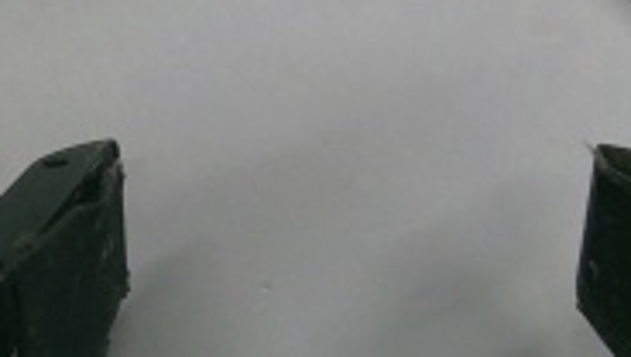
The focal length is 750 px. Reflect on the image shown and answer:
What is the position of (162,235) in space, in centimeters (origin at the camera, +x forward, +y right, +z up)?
(11.6, -2.4, -0.9)

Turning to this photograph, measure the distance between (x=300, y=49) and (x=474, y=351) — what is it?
61mm

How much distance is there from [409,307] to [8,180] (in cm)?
6.6

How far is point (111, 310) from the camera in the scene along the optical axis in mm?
102

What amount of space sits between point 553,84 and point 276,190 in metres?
0.057

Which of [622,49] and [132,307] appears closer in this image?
[132,307]

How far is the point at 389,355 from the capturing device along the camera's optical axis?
11.1 cm

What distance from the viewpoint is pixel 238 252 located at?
0.379 ft

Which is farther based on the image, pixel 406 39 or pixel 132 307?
pixel 406 39

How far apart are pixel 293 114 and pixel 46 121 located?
0.042 metres

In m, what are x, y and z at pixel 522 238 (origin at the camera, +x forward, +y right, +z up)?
(0.123, 0.033, -0.010)

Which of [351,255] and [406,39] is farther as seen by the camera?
[406,39]

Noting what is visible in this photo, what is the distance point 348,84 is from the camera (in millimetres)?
134

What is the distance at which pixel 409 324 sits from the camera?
0.373 feet

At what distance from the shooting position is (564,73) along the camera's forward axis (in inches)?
5.55

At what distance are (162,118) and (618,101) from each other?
0.272ft

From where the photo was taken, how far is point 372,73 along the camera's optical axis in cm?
13.5

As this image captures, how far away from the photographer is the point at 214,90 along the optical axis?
13.0 cm

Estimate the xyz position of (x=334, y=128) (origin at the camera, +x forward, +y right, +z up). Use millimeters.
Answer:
(129, 3, 9)

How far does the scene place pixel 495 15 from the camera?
5.75 inches
